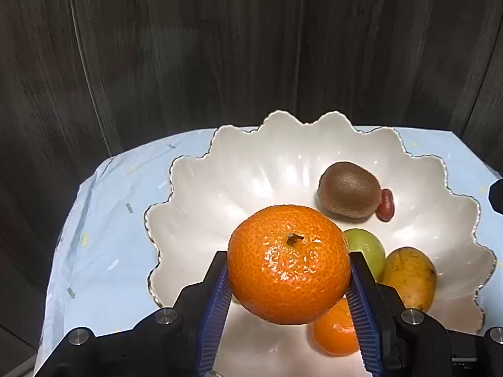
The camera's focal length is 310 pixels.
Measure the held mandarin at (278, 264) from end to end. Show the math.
Physical size ≈ 4.2 cm
Edge pixels: (228, 267), (349, 262)
Apparent size = √((349 − 228)² + (267 − 262)²) = 121 px
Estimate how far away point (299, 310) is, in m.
0.09
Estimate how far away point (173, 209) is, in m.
0.24
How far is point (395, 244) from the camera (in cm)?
28.6
